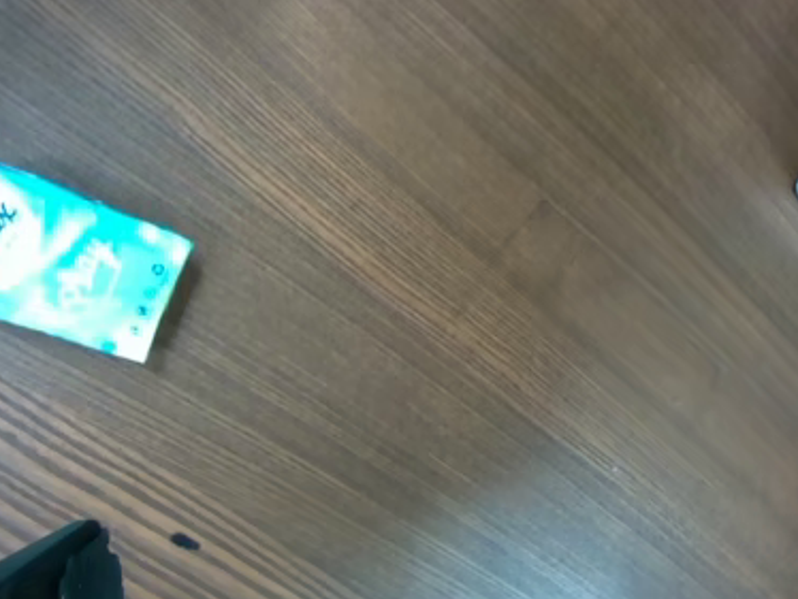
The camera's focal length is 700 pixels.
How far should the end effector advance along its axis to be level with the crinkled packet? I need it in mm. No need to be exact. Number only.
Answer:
162
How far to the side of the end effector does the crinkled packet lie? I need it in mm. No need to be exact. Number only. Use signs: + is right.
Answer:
-146
